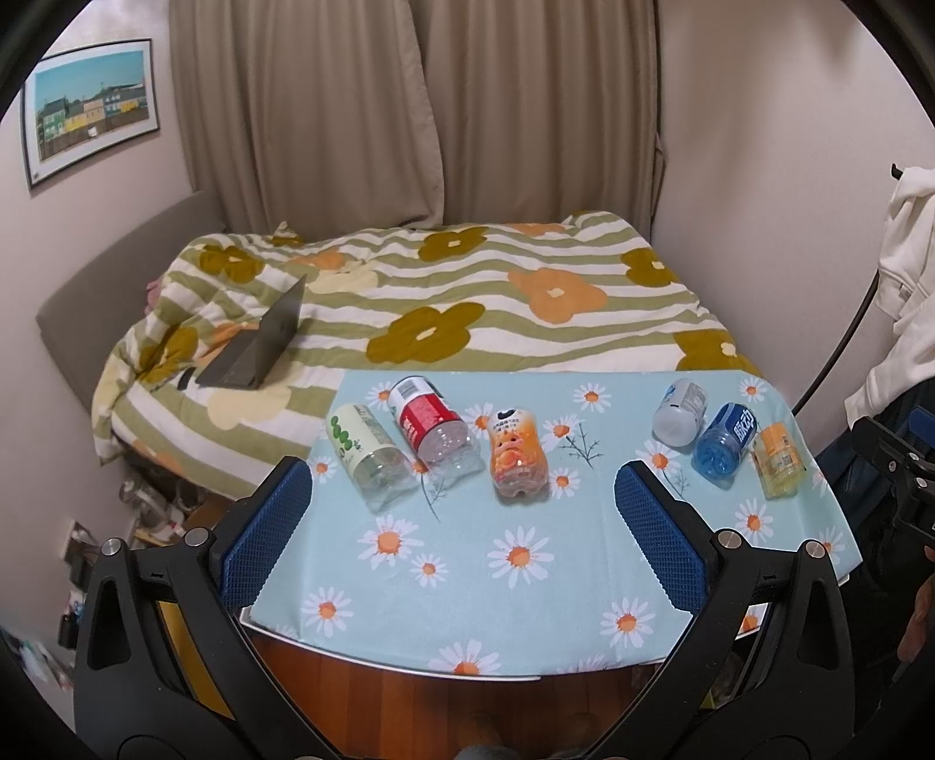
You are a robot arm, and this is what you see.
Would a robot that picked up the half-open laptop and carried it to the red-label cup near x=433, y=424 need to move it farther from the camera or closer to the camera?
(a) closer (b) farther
(a) closer
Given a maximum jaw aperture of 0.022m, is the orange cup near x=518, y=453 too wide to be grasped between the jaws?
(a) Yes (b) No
(a) Yes
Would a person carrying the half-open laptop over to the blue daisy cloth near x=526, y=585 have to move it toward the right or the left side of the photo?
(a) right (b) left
(a) right
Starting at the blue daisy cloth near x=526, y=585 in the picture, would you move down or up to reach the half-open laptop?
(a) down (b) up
(b) up
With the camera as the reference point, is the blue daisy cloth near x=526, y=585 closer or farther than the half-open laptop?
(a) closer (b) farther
(a) closer
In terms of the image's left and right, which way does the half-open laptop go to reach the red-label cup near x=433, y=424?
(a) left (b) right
(b) right
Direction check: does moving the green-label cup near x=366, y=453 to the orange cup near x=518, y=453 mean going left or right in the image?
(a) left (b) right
(b) right
